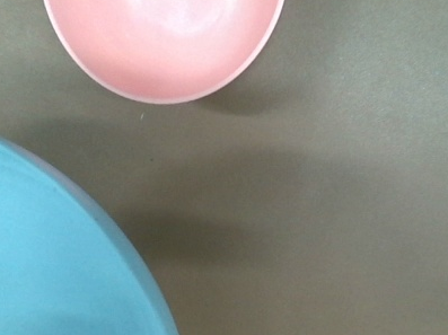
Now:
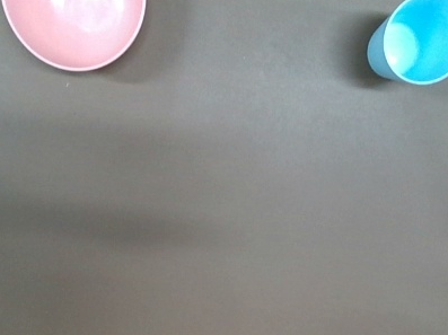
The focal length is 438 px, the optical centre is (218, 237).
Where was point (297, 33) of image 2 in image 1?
out of view
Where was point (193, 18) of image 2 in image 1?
[354, 7]
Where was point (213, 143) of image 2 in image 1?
[369, 211]
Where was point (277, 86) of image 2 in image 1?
out of view
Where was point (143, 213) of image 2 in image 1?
[249, 307]
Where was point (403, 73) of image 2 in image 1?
out of view
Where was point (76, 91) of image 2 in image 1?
[155, 127]
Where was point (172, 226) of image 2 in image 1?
[291, 327]
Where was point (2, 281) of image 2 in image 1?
out of view
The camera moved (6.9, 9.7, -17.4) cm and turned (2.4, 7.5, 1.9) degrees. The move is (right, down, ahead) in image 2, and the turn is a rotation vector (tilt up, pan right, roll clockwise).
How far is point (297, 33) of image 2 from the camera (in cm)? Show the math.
In image 1: out of view, so can't triangulate
Estimated depth: about 45.7 cm
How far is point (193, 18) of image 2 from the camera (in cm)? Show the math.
In image 1: (354, 7)
Lens distortion: small
With the camera's turn undone = (354, 7) rotated by (-2.4, -7.5, -1.9) degrees = (284, 33)
Shift in x = 284 - 193 = 91 px
Pixels from centre = 284 - 218 = 66 px
Depth = (focal length * move right - pixels from centre * move ahead) / shift = (438 * 6.9 - 66 * (-17.4)) / 91 = (3022.2 - (-1148.4)) / 91 = 4170.6 / 91 = 45.8 cm
